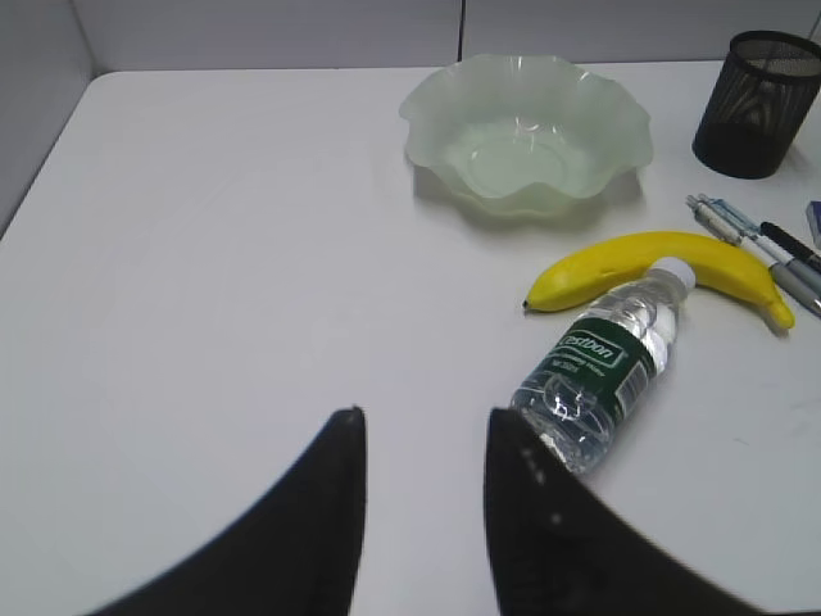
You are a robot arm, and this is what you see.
State the position of the bottle relative to the fingertips of the gripper as x, y, z values in inches, with the camera axes being x right, y down, z forward.
3.7, 1.0, 9.2
where is the banana relative to the camera? answer as x, y, z in inches, using x right, y down, z forward.
9.0, -0.4, 18.3
